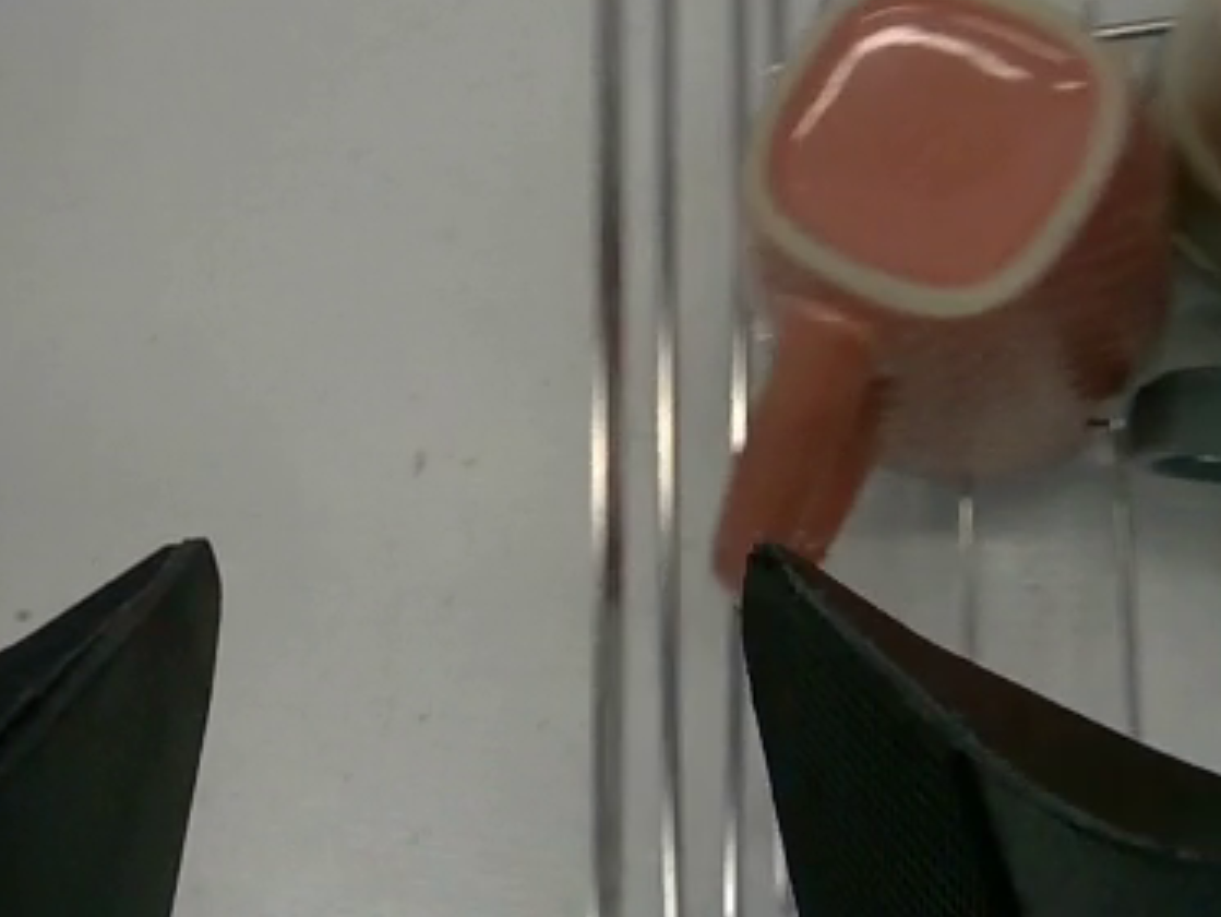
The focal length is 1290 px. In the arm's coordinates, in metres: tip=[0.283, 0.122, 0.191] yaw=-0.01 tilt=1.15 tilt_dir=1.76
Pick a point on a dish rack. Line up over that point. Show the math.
Dish rack: pixel (630, 243)
Where the gripper would land: (784, 623)
Offset right in the picture: about -0.035 m
Offset up in the picture: about 0.100 m
Picture right, in the arm's axes = (cos(yaw), sin(yaw)) = (cos(-0.01), sin(-0.01)) = (1.000, -0.010)
Picture up, in the arm's axes = (-sin(yaw), cos(yaw)) = (0.010, 1.000)
Move = offset right * picture right + offset up * picture up = -0.035 * (1.000, -0.010) + 0.100 * (0.010, 1.000) = (-0.034, 0.100) m
Target = tip + move = (0.283, 0.122) + (-0.034, 0.100) = (0.249, 0.222) m
Distance to move = sqrt((-0.034)^2 + 0.100^2) = 0.106 m
Lined up before moving (within 0.02 m)? 0.106 >= 0.02, so no
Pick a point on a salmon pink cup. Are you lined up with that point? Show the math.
Salmon pink cup: pixel (944, 211)
Where the gripper would land: (784, 623)
Offset right in the picture: about 0.051 m
Offset up in the picture: about 0.051 m
Picture right, in the arm's axes = (cos(yaw), sin(yaw)) = (cos(-0.01), sin(-0.01)) = (1.000, -0.010)
Picture up, in the arm's axes = (-sin(yaw), cos(yaw)) = (0.010, 1.000)
Move = offset right * picture right + offset up * picture up = 0.051 * (1.000, -0.010) + 0.051 * (0.010, 1.000) = (0.052, 0.050) m
Target = tip + move = (0.283, 0.122) + (0.052, 0.050) = (0.335, 0.172) m
Distance to move = sqrt(0.052^2 + 0.050^2) = 0.072 m
Lined up (within 0.02 m)? 0.072 >= 0.02, so no
